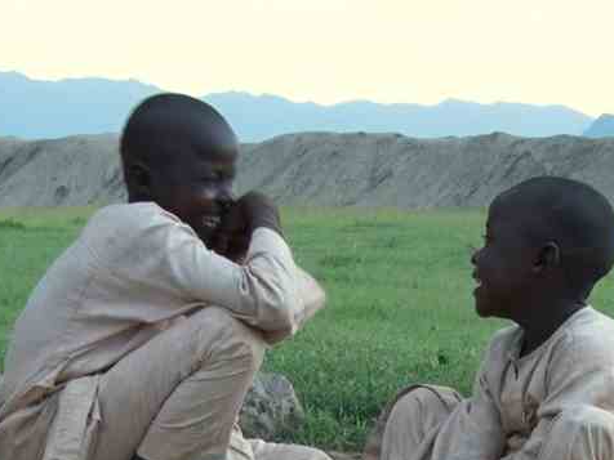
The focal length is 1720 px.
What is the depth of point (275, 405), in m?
7.359
